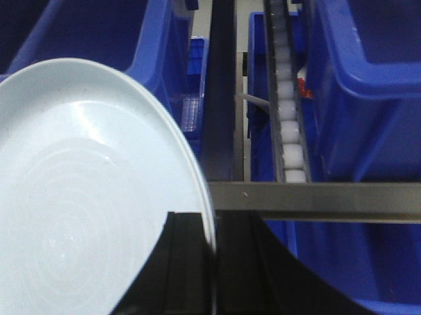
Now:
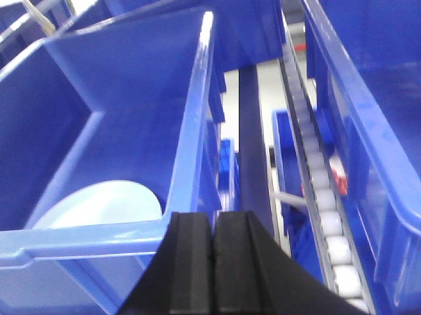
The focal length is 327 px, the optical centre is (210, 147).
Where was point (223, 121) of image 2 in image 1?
[197, 9]
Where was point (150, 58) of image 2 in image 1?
out of view
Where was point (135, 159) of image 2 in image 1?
[103, 43]
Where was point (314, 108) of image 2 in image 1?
[290, 5]
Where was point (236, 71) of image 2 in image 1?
out of view
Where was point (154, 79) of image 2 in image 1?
out of view
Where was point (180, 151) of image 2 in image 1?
[147, 16]
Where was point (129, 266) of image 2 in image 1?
hidden
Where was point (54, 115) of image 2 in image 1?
out of view
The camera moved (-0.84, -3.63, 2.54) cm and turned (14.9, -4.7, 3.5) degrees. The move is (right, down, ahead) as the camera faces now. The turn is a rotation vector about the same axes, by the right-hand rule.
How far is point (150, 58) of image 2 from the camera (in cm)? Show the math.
Match in image 1: out of view, so can't triangulate
Depth: about 61.5 cm
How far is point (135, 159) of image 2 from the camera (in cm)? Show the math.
Match in image 1: (103, 43)
Lens distortion: small
Corrected for the turn = (103, 43) rotated by (-14.9, 4.7, -3.5) degrees = (133, 138)
Parallax in y = 138 - 159 = -21 px
Pixels from centre = 138 - 147 = -9 px
Depth = (focal length * move down - pixels from centre * move ahead) / parallax = (327 * (-3.63) - (-9) * 2.54) / (-21) = (-1187.01 - (-22.86)) / (-21) = -1164.15 / (-21) = 55.4 cm
